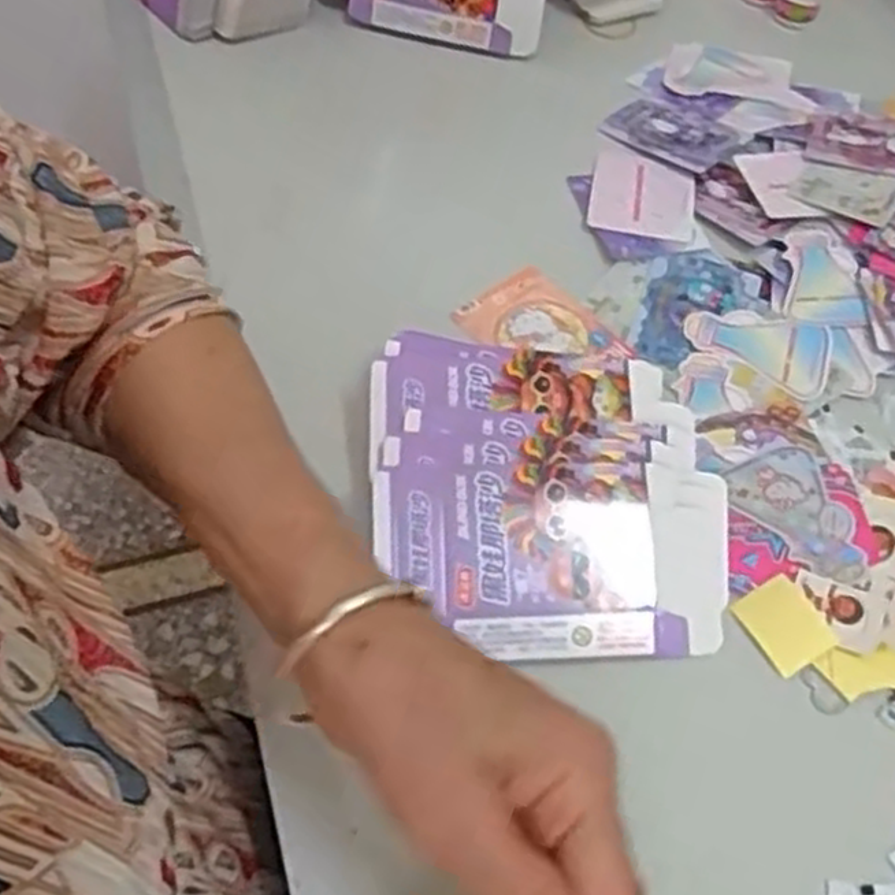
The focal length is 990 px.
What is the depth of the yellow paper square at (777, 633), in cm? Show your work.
Edges: (756, 587), (816, 663)
True size ~ 4.3 cm
Apparent size = sqrt((816 - 756)**2 + (663 - 587)**2) = 97 px
Depth = focal length * true size / apparent size = 990 * 4.3 / 97 = 43.9 cm
